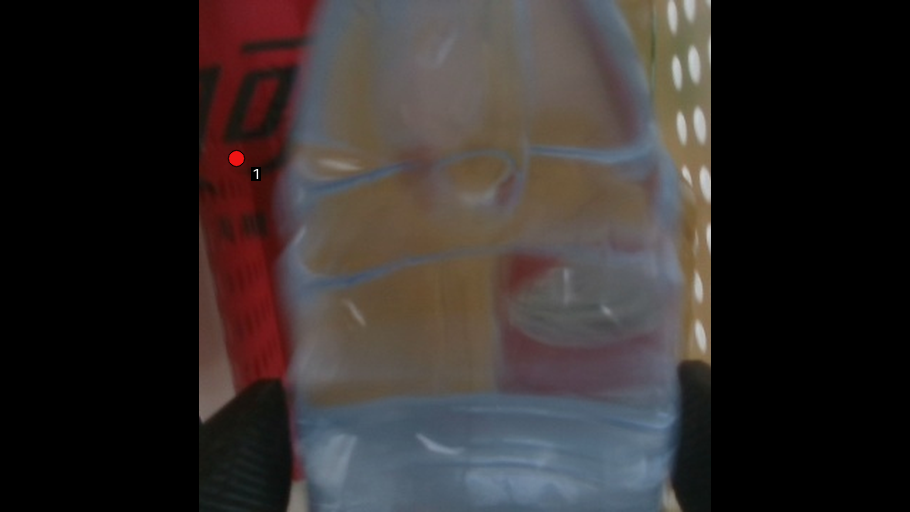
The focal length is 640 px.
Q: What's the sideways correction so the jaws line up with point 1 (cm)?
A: Left by 7.6 centimetres.
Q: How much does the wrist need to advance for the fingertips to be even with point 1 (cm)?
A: 10.2 centimetres.
